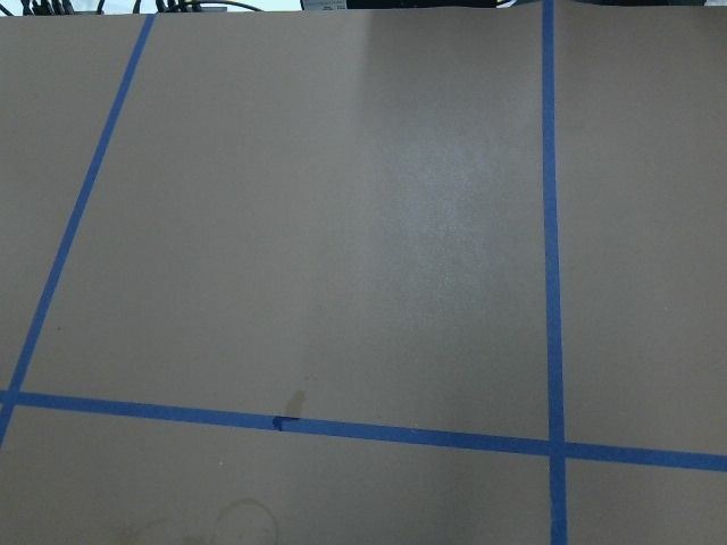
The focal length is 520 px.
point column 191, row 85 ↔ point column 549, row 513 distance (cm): 46
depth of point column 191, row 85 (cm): 49
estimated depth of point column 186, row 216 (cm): 44
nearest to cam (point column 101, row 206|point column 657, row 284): point column 657, row 284
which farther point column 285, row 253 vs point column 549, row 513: point column 285, row 253
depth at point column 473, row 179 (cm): 43
